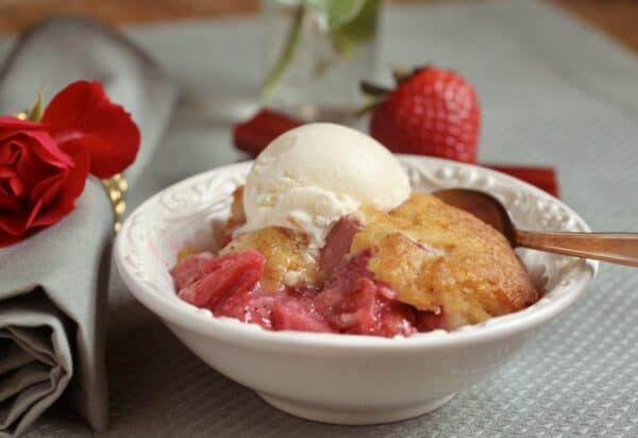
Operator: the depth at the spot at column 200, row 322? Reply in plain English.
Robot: It's 16.8 in away.
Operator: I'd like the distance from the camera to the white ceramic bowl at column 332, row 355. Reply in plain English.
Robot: Looks like 16.4 in.
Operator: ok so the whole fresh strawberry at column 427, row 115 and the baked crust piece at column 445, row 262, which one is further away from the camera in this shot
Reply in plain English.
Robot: The whole fresh strawberry sits farther back.
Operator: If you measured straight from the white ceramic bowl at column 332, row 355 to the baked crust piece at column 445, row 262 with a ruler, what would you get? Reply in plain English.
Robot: I get 2.2 in.
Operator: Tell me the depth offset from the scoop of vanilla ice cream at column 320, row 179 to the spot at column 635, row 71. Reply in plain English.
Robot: Around 12.3 in deeper.
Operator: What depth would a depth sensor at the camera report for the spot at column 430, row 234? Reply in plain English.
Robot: Depth: 18.6 in.
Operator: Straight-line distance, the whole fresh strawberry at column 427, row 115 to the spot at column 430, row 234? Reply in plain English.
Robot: Around 5.7 in, point to point.
